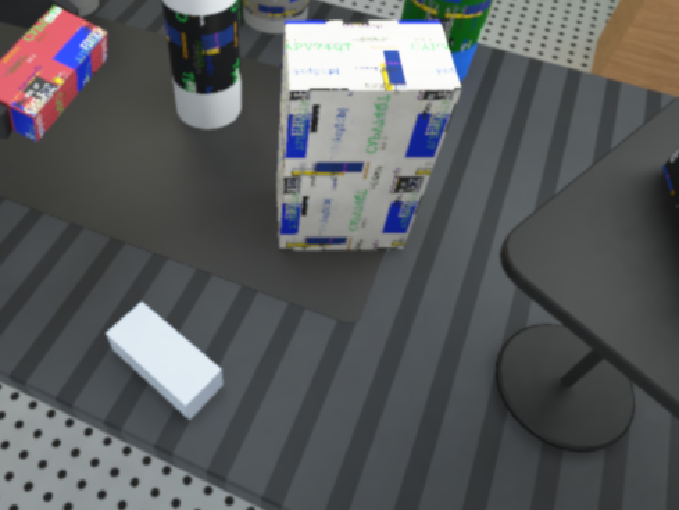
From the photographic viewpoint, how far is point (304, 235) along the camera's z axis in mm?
444

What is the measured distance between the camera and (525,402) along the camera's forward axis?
1.331 ft

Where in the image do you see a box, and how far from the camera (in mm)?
(358, 129), 360 mm

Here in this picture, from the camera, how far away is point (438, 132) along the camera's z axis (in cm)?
36.9

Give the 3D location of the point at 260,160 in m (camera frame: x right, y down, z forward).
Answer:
(-0.070, -0.082, 0.508)

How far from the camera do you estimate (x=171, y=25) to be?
1.453 ft

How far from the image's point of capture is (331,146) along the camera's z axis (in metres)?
0.37

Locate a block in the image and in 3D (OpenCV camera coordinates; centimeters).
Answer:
(165, 360), at (-11.2, 6.8, 36.8)

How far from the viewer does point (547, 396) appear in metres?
0.41

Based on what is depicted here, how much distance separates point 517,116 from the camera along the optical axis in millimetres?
577

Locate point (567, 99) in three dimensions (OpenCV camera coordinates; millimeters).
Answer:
(214, -149, 597)

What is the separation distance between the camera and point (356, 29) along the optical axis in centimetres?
36.4

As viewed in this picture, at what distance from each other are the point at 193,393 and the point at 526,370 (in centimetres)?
22.4
